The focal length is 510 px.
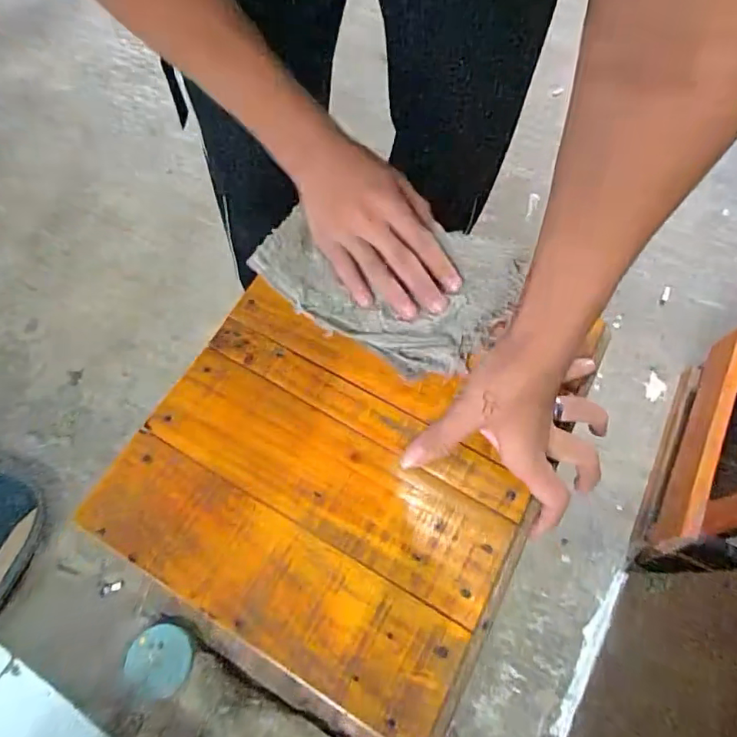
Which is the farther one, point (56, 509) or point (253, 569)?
point (56, 509)

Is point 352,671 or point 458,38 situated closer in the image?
point 352,671

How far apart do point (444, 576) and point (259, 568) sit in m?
0.121

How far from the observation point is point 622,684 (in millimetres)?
682

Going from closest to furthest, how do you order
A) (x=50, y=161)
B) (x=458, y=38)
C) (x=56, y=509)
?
1. (x=458, y=38)
2. (x=56, y=509)
3. (x=50, y=161)

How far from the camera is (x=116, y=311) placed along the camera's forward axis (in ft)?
3.238

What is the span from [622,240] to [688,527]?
0.555 metres

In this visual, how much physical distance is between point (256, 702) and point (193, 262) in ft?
2.635

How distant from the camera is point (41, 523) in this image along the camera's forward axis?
78.4cm

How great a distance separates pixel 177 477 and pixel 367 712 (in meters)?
0.194

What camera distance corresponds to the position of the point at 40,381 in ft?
3.077

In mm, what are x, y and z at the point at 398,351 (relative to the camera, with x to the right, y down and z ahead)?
(23, -13, 394)

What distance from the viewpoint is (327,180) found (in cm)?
40.0

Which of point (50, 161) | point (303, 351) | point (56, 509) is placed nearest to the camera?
point (303, 351)

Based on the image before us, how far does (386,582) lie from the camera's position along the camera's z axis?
0.331 meters

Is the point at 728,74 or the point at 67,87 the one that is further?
the point at 67,87

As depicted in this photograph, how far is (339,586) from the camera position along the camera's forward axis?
0.331 meters

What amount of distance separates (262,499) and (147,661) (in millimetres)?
523

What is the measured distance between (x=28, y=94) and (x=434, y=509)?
1.485 metres

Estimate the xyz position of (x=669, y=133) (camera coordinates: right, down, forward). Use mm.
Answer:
(106, -83, 181)

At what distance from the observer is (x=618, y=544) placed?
77.0 centimetres

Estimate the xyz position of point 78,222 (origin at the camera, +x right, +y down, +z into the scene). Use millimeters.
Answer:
(-588, -297, 1041)

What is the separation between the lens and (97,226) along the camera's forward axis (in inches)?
41.04
